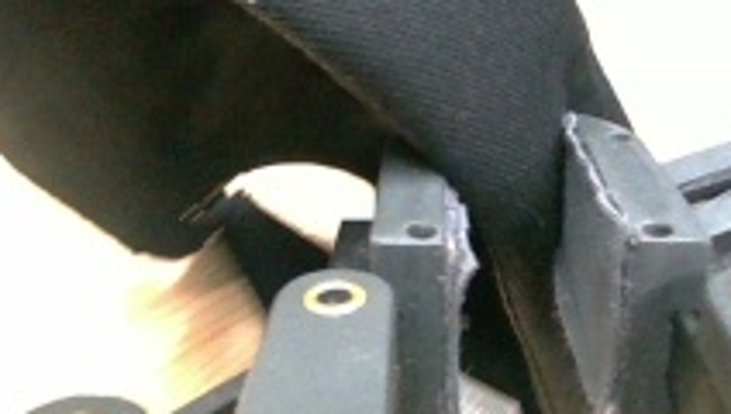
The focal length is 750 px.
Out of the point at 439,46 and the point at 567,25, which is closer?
the point at 439,46

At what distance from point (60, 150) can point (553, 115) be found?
5.46 inches

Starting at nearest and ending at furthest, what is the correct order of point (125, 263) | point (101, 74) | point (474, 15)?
point (474, 15), point (101, 74), point (125, 263)

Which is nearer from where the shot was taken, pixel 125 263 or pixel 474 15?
pixel 474 15

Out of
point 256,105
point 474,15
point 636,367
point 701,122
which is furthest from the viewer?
point 701,122

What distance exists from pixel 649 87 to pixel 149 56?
10.54 inches

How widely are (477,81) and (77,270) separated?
0.632 ft

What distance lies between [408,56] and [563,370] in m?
0.081

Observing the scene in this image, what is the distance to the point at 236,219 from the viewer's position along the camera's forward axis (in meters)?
0.264

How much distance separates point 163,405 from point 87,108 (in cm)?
8.6

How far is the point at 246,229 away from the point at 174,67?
7.7 centimetres

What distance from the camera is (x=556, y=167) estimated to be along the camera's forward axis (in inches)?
4.37

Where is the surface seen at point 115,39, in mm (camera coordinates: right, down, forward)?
(-61, -41, 187)

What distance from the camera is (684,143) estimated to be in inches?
13.44

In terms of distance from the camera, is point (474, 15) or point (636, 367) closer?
point (636, 367)

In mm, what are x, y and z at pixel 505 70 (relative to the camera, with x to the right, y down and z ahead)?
(20, -19, 103)

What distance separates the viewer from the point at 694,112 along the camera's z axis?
0.361 m

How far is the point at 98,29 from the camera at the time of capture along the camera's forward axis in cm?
18.2

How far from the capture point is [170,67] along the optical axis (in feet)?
0.660

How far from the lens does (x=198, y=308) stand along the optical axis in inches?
9.65

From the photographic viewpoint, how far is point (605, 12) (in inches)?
16.48

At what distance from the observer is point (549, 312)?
0.131 meters

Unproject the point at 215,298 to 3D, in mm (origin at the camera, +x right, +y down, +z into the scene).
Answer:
(-47, 29, 249)
